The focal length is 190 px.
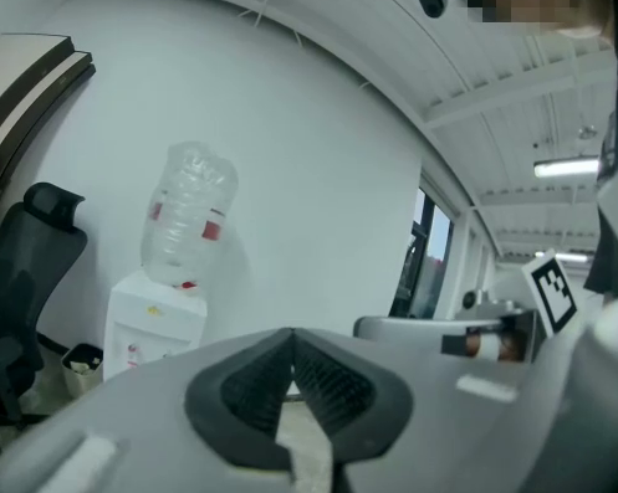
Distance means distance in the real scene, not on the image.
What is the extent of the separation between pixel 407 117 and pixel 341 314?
6.449 feet

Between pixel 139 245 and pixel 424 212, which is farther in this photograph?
pixel 424 212

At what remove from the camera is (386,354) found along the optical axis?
0.075 metres

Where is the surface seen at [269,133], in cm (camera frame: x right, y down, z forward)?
(-22.3, -67.8, 99.1)

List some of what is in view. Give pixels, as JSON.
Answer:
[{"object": "water dispenser", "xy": [154, 322]}]

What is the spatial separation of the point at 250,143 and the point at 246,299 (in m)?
0.897

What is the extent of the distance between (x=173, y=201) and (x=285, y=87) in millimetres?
1121

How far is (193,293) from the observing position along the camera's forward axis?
55.4cm

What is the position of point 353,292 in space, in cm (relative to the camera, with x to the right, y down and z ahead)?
(33.7, 34.3, 139.0)

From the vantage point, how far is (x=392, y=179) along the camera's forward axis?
154.9 centimetres

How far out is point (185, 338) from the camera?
460 millimetres

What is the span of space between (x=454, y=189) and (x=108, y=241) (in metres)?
3.495

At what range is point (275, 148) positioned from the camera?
1.019m

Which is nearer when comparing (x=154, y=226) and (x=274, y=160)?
(x=154, y=226)

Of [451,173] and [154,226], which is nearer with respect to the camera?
[154,226]

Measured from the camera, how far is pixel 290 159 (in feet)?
3.514

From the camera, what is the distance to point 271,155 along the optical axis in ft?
3.317

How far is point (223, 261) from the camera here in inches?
36.12
